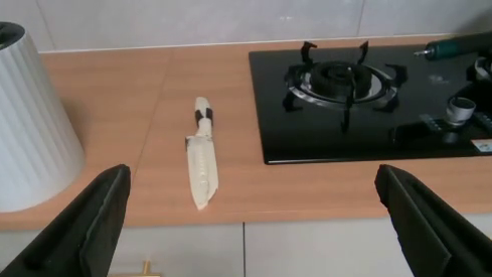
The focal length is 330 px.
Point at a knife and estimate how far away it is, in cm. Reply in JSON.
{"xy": [199, 146], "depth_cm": 50.6}
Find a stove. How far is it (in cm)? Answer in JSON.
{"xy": [363, 104], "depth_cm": 59.6}
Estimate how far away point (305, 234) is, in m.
0.464
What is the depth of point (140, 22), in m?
0.823
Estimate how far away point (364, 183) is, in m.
0.457
